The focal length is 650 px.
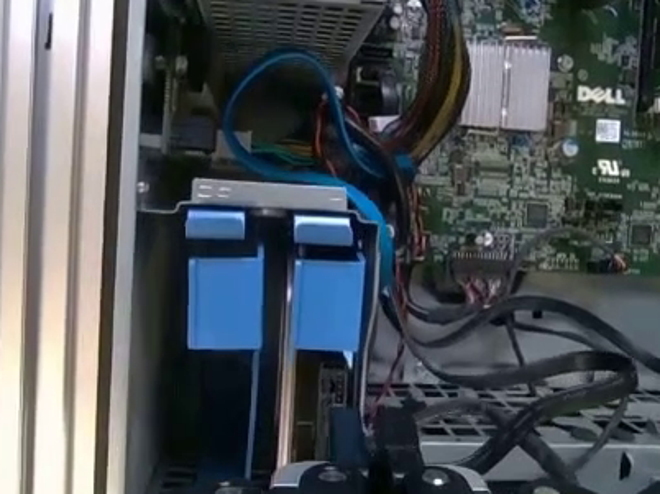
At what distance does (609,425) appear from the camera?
0.267m

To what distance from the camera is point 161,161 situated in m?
0.195

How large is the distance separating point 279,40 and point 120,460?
14.0 centimetres

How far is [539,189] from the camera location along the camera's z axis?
33.2cm

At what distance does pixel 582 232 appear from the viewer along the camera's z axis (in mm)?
334

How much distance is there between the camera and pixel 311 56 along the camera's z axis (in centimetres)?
22.0

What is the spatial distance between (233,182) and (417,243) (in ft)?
0.515

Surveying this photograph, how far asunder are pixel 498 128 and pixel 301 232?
6.93 inches

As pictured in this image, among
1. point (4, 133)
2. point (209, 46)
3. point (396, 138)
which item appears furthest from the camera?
point (4, 133)

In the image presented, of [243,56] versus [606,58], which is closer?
[243,56]

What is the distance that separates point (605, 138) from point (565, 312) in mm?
93

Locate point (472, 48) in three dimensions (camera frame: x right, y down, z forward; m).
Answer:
(0.070, -0.098, 0.319)

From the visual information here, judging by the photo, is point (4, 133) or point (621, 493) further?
point (4, 133)

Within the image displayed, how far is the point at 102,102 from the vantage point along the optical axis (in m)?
0.330

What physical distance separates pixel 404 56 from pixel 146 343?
18.7cm

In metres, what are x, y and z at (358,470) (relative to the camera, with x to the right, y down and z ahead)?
(0.005, 0.042, 0.122)

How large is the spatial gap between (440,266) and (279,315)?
5.87 inches

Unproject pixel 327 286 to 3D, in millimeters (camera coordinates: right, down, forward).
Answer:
(-1, 11, 188)

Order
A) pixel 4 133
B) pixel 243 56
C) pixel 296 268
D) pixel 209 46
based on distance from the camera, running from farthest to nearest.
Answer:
pixel 4 133 → pixel 243 56 → pixel 209 46 → pixel 296 268

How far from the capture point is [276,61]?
0.217 metres

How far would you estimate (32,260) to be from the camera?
0.331 meters

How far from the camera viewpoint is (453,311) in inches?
12.81

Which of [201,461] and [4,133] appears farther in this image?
[4,133]
